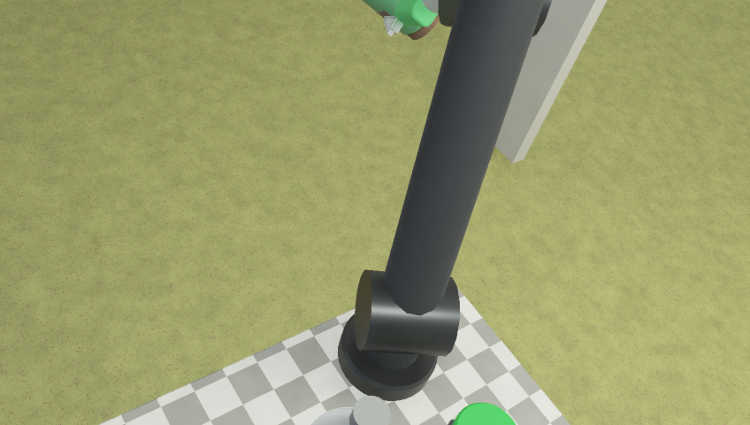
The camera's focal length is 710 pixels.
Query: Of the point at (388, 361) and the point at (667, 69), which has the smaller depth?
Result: The point at (388, 361)
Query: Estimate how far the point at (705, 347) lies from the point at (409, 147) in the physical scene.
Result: 4.0 ft
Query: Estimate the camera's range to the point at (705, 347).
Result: 7.5 ft
